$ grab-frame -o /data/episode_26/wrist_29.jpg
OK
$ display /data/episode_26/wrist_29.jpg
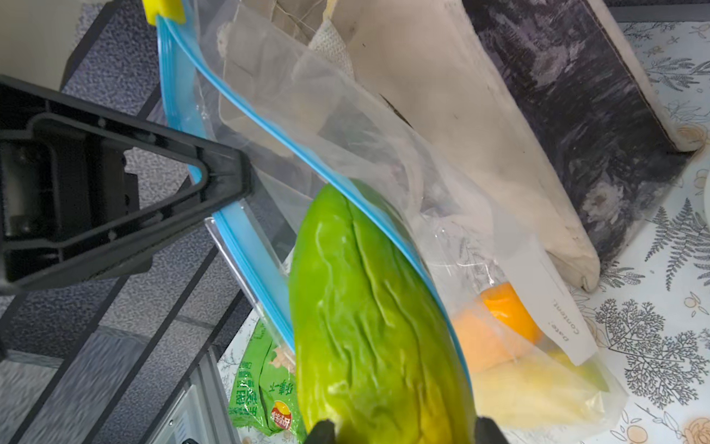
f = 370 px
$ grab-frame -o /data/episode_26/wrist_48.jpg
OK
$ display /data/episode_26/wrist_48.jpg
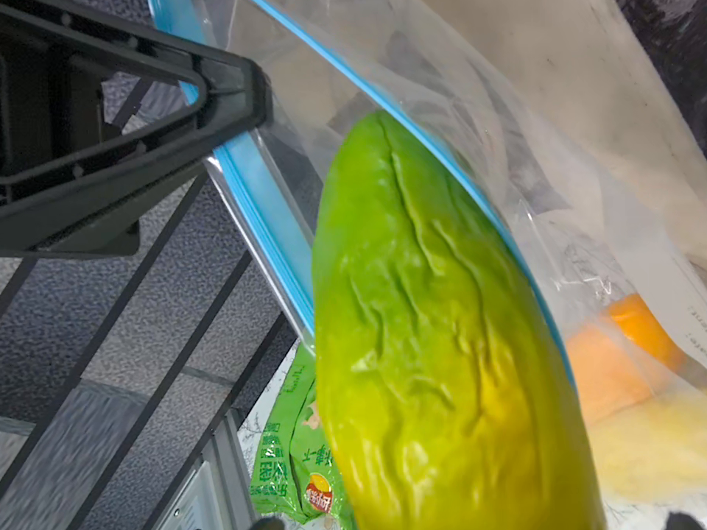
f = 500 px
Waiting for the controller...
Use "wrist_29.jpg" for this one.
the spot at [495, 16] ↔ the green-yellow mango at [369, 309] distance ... 20.9 cm
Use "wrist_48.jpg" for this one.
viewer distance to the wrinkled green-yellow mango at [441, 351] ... 9.5 cm
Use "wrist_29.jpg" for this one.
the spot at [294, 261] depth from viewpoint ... 12.1 cm
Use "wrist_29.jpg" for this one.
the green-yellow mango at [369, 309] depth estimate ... 10.1 cm
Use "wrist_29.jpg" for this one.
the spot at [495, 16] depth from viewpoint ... 22.5 cm
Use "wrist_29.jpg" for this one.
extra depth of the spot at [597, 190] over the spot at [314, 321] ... 18.4 cm
